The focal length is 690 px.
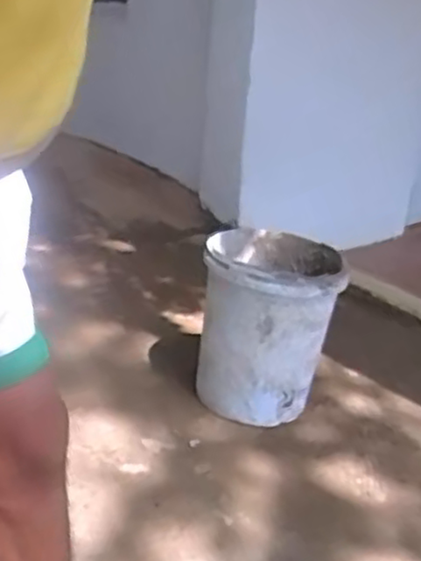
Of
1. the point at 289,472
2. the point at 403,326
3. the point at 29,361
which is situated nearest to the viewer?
the point at 29,361

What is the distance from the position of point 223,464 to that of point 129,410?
0.262 meters

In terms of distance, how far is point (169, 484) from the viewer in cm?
124.4

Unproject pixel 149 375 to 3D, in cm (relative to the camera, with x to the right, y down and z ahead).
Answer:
(-14.7, 22.9, 163.3)

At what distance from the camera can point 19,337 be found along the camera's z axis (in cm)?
53.0

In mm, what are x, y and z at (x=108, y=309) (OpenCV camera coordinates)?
(-295, 84, 1973)

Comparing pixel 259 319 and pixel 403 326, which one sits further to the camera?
pixel 403 326

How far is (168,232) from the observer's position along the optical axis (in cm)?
256.9

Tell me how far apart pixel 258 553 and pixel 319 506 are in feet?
0.716

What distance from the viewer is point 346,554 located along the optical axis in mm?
1156

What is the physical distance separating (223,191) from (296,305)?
1.443 meters

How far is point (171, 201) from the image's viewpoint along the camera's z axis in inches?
110.39

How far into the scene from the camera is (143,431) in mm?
1400

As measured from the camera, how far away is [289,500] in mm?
1270

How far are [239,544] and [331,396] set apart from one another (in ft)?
1.968

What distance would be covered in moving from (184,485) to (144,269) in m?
1.115

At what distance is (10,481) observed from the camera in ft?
1.711

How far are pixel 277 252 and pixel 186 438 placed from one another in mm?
476

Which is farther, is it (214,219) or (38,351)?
(214,219)

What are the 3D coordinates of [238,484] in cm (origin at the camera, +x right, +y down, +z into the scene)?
(5.2, 38.2, 126.1)

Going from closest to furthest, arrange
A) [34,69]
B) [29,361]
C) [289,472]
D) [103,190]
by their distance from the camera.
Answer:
[34,69]
[29,361]
[289,472]
[103,190]

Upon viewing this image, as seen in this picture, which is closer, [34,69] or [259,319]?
[34,69]

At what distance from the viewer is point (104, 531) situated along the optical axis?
1118 millimetres
